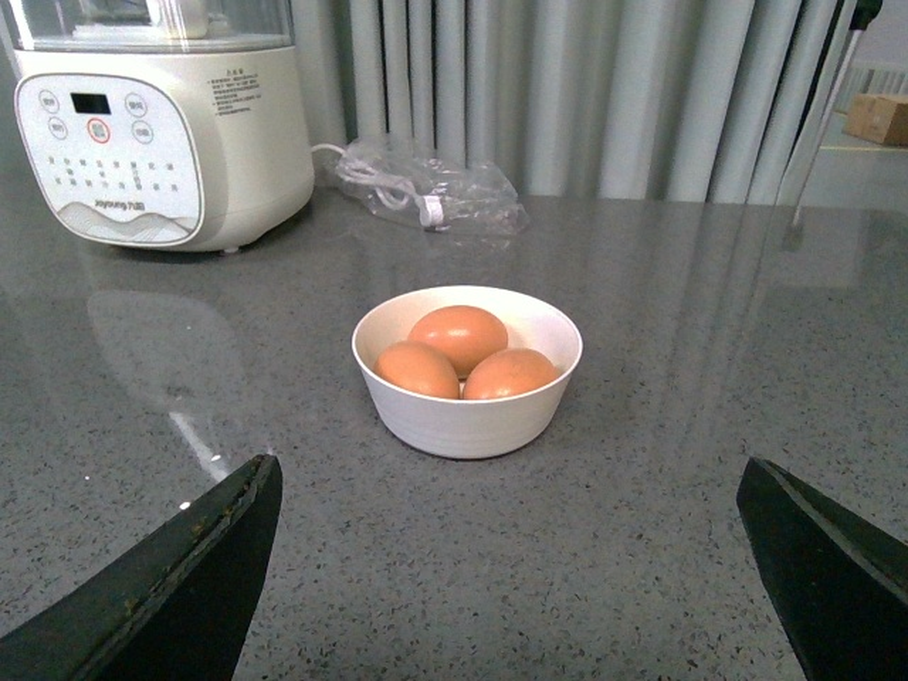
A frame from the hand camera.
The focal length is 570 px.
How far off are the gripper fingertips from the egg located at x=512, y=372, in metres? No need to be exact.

0.17 m.

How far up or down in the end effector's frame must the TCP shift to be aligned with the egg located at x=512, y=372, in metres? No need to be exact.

The up/down move of the end effector in its own frame that lines it up with the egg located at x=512, y=372 is 0.08 m down.

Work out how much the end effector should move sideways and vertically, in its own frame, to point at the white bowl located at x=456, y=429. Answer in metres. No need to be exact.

It's 0.01 m to the left and 0.09 m down in the gripper's frame.

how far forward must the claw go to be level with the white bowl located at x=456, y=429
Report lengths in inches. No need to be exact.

5 in from the fingertips.

